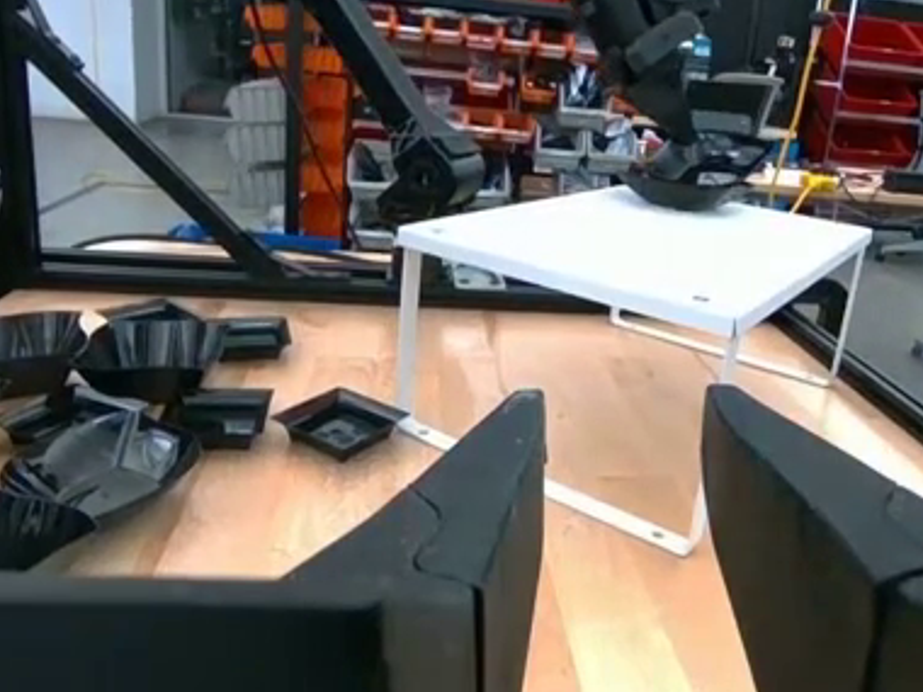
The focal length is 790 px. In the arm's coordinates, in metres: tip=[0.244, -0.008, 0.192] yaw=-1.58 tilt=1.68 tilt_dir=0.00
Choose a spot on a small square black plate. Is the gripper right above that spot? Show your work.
Small square black plate: pixel (338, 423)
Spot straight below the gripper: below the picture
Error right in the picture ≈ -0.126 m
Error up in the picture ≈ 0.368 m
Picture right, in the arm's axes = (cos(yaw), sin(yaw)) = (cos(-1.58), sin(-1.58)) = (-0.009, -1.000)
Picture up, in the arm's axes = (-sin(yaw), cos(yaw)) = (1.000, -0.009)
Move = error right × picture right + error up × picture up = -0.126 × (-0.009, -1.000) + 0.368 × (1.000, -0.009) = (0.369, 0.123) m
New position = tip + move = (0.244, -0.008) + (0.369, 0.123) = (0.613, 0.115) m
Distance to move = √(0.369² + 0.123²) = 0.389 m
Lined up (within 0.02 m)? 0.389 ≥ 0.02, so no
